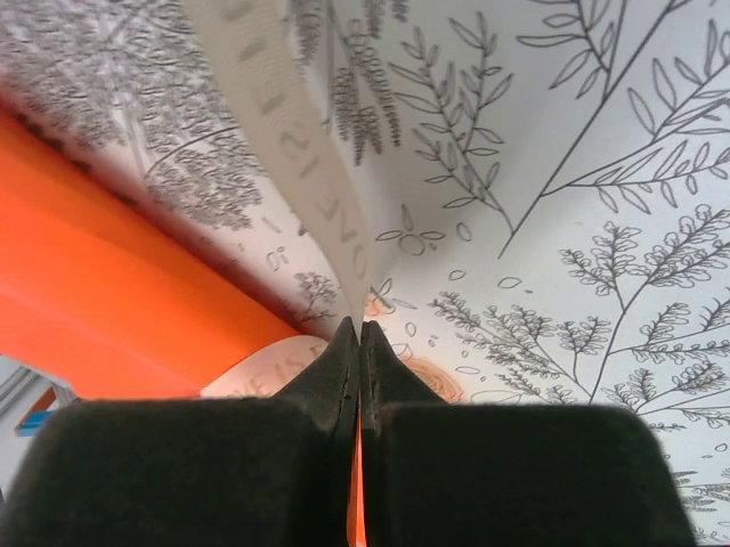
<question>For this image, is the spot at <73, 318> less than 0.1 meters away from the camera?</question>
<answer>No.</answer>
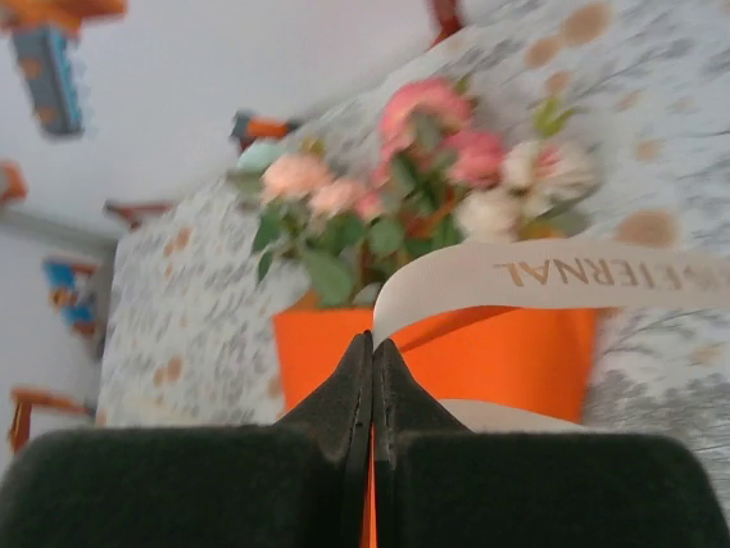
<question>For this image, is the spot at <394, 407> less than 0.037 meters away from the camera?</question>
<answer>No.</answer>
